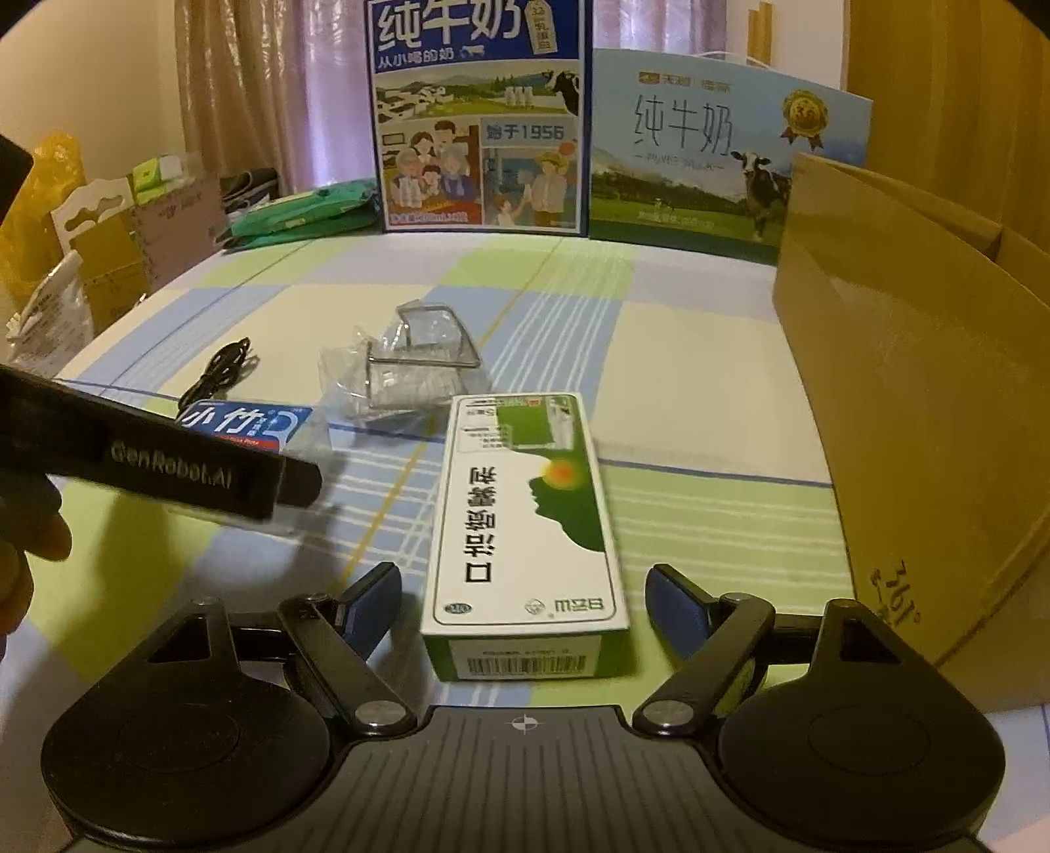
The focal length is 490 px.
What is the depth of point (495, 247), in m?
0.432
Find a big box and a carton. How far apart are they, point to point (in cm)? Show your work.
Big box: pixel (919, 394), depth ≈ 12.2 cm
Carton: pixel (525, 519), depth ≈ 13.4 cm
Gap across the image ≈ 13.4 cm
Depth gap = 13.4 − 12.2 = 1.2 cm
Straight-line distance = √(gap across the image² + depth gap²) = √(13.4² + 1.2²) = 13.5 cm
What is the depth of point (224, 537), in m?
0.180
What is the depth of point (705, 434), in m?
0.225
